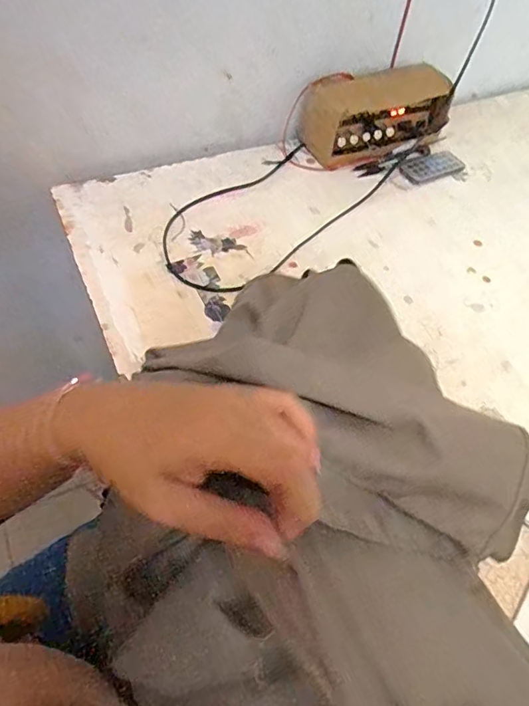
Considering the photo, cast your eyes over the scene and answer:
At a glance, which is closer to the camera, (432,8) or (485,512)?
(485,512)

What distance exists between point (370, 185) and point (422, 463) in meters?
0.436

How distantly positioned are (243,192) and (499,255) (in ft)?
0.986

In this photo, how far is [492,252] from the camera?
569mm

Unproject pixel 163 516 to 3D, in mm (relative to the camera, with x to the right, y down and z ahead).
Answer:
(-46, 76, 233)

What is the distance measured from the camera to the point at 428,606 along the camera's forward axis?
0.282 m

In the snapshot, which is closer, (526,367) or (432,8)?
(526,367)

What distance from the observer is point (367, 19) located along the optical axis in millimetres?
604

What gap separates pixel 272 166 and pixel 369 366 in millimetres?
383

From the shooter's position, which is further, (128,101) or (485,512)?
(128,101)

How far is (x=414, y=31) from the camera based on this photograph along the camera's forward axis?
0.636 m

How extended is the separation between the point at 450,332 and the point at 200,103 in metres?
0.385

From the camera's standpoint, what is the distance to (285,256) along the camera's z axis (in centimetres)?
54.3

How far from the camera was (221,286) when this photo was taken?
20.20 inches

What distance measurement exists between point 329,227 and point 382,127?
17.1cm

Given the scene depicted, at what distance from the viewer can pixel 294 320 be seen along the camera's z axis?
0.366 m

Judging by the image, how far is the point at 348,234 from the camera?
57.0 cm

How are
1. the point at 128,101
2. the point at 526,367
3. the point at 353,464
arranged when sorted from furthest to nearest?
the point at 128,101, the point at 526,367, the point at 353,464

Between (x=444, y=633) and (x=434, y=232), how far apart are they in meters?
0.434

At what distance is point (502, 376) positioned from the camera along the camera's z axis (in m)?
0.472

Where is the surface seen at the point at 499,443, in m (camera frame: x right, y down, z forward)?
(0.139, 0.054, 0.299)

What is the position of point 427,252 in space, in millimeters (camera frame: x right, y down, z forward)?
(182, -112, 563)

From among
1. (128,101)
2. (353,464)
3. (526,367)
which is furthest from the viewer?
(128,101)
